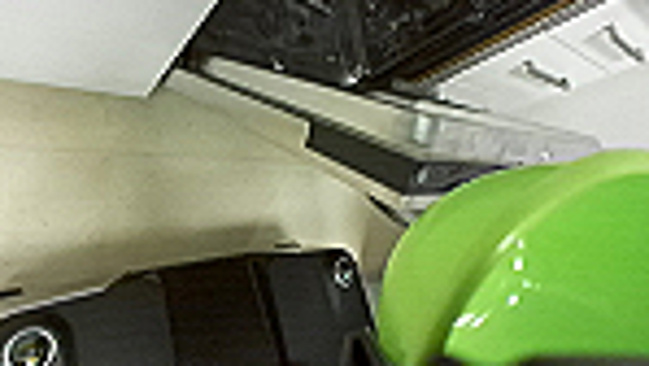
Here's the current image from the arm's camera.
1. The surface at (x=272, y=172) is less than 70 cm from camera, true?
no
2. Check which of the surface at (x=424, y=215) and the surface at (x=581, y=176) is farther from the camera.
the surface at (x=424, y=215)
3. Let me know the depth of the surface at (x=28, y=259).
roughly 72.8 cm
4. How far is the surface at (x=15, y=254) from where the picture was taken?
roughly 71.7 cm
